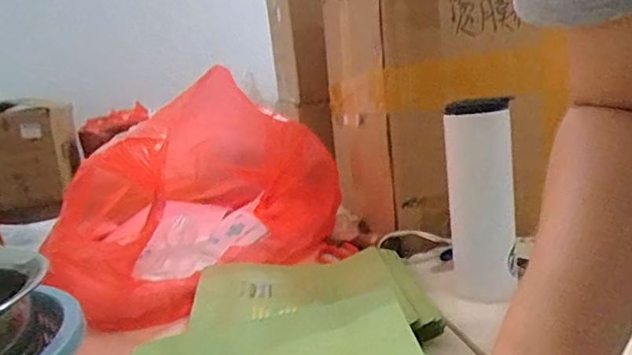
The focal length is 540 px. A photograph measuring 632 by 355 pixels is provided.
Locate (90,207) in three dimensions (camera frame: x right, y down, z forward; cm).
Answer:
(-33.5, 4.5, 80.1)

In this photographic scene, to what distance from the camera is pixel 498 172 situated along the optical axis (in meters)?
0.574

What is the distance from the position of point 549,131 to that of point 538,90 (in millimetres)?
57

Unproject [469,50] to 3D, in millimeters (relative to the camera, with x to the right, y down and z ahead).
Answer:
(198, -164, 695)

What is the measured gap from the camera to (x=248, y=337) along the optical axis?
478 mm

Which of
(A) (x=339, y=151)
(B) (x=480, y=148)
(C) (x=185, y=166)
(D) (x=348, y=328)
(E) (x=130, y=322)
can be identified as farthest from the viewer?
(A) (x=339, y=151)

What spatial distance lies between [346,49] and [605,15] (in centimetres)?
61.5

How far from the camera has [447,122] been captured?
58.2 centimetres

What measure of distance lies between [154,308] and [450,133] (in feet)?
1.318

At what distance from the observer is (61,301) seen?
1.513ft

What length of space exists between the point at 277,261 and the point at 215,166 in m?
0.282

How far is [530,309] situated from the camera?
0.237 meters

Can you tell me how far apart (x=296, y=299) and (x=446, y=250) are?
0.790ft

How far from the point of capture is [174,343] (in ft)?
1.610

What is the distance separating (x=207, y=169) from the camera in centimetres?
96.5

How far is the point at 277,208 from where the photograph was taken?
87.5 centimetres

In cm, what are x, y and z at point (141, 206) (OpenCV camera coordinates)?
(-31.0, 5.2, 95.7)

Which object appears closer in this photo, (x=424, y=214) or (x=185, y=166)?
(x=424, y=214)

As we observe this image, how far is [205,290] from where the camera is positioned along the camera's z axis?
63.4cm

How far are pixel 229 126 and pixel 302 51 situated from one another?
0.813 ft

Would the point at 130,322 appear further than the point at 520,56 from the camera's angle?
No

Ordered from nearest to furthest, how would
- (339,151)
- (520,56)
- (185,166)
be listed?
1. (520,56)
2. (185,166)
3. (339,151)

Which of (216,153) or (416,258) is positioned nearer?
(416,258)
